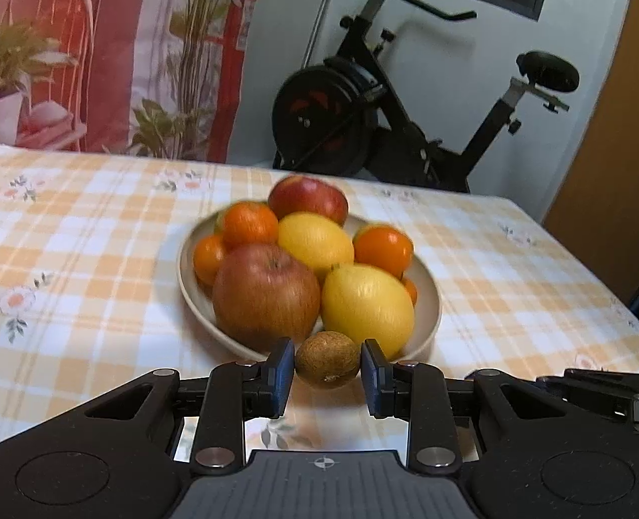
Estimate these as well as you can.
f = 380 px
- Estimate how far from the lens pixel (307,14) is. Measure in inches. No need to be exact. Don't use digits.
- Fifty-five inches.
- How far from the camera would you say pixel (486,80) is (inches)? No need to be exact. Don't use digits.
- Forty-seven inches.
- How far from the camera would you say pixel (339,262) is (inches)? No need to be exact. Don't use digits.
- Ten inches.
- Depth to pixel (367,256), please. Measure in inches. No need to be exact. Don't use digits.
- Ten inches.
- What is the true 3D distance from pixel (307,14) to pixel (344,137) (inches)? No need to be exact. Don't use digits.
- Twenty-five inches.
